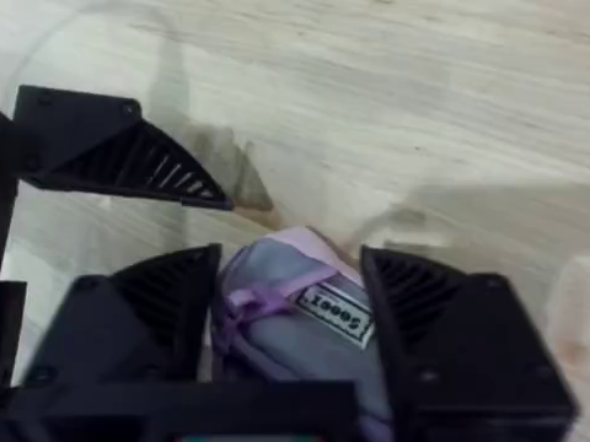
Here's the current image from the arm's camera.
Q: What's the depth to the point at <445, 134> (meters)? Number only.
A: 0.242
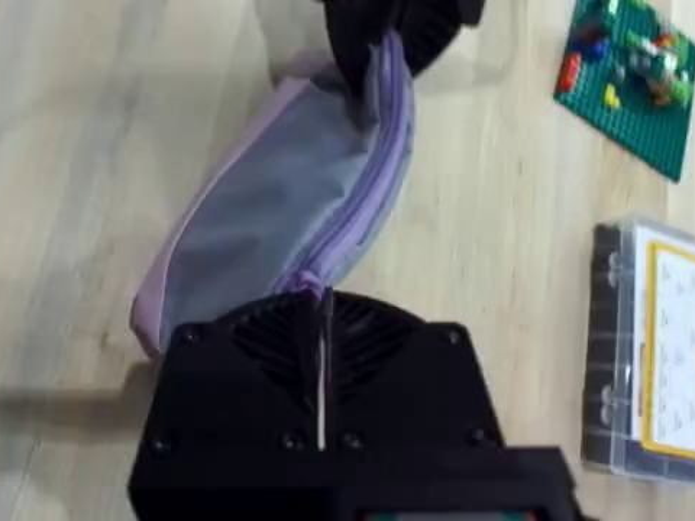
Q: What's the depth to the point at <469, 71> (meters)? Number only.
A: 0.419
